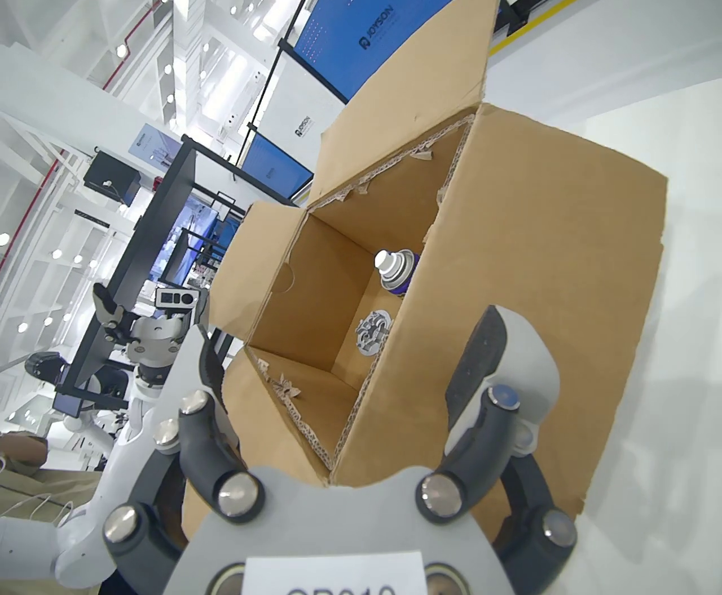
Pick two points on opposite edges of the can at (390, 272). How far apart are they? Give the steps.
Physical span ≈ 4.0 cm
Opposite edges: (384, 289), (400, 250)
Span in pixels = sqrt((400 - 384)^2 + (289 - 250)^2) = 42 px
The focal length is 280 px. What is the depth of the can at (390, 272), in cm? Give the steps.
Distance = focal length * physical span / span in pixels = 280 * 4.0 / 42 = 26.7 cm
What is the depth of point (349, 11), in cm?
185.8
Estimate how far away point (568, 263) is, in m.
0.140
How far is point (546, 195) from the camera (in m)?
0.142
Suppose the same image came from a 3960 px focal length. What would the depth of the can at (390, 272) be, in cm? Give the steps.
Distance = focal length * physical span / span in pixels = 3960 * 4.0 / 42 = 377.1 cm
